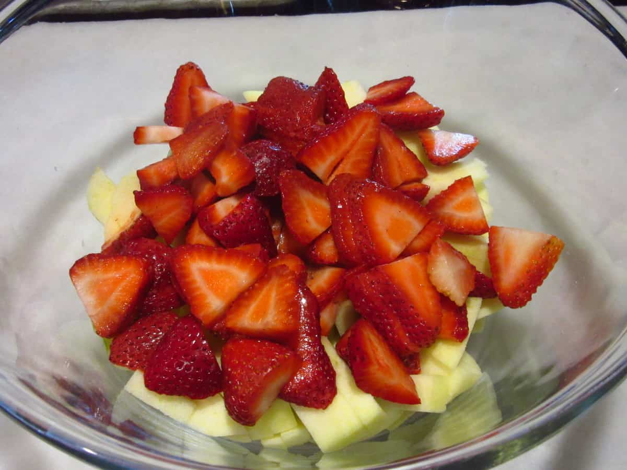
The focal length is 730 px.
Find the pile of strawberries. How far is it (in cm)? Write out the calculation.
Location: (295, 247)
Edges: (73, 281), (558, 239)
Apparent span = √((558 - 73)² + (281 - 239)²) = 487 px
Physical span ≈ 17.0 cm
Distance from the camera = focal length · physical span / apparent span = 730 · 17.0 / 487 = 25.5 cm
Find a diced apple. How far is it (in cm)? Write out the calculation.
Location: (357, 395)
Edges: (322, 338), (381, 430)
Apparent span = √((381 - 322)² + (430 - 338)²) = 109 px
Physical span ≈ 3.6 cm
Distance from the camera = focal length · physical span / apparent span = 730 · 3.6 / 109 = 24.1 cm
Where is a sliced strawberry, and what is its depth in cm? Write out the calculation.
Location: (313, 360)
Edges: (308, 288), (313, 407)
Apparent span = √((313 - 308)² + (407 - 288)²) = 119 px
Physical span ≈ 3.8 cm
Distance from the camera = focal length · physical span / apparent span = 730 · 3.8 / 119 = 23.3 cm
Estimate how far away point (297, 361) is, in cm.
23.2
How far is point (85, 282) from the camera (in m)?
0.25
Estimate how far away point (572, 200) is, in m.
0.31
